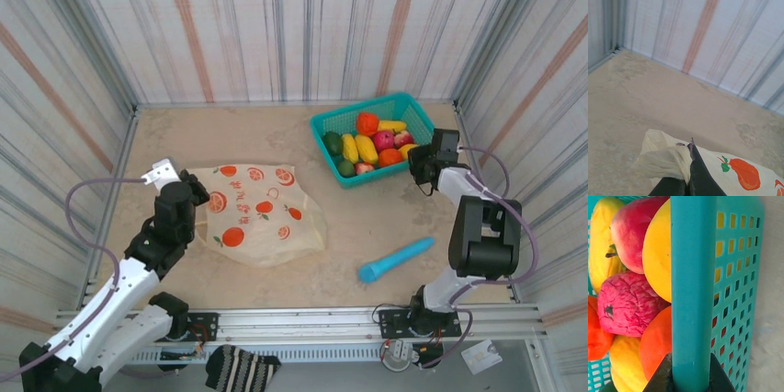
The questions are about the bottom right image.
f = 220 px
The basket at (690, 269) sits 2.5 inches from the camera.
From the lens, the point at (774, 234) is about 5.7 inches away.
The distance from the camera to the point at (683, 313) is 2.7 inches.
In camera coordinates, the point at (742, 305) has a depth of 5.6 inches.
